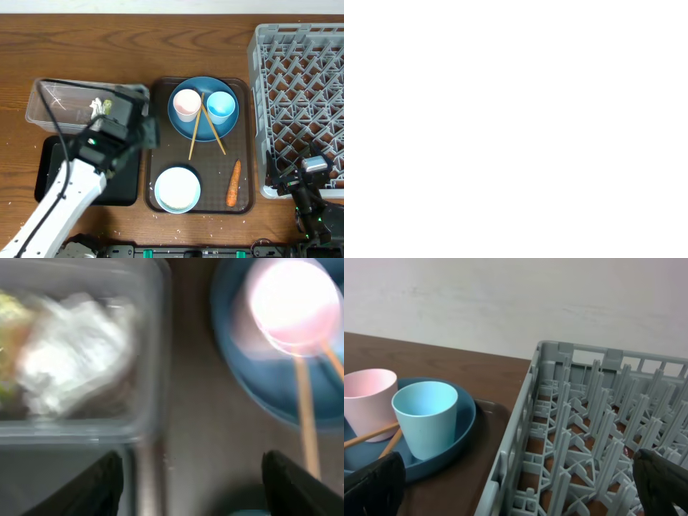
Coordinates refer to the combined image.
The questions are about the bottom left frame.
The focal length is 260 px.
Q1. How far must I translate sideways so my jaws align with the crumpled tissues seen at column 75, row 358?
A) left by 9.8 centimeters
B) right by 9.8 centimeters
A1. A

Q2. Looking at this photo, what's the depth of the crumpled tissues seen at column 75, row 358?
A) 11.3 centimeters
B) 22.3 centimeters
C) 44.1 centimeters
A2. B

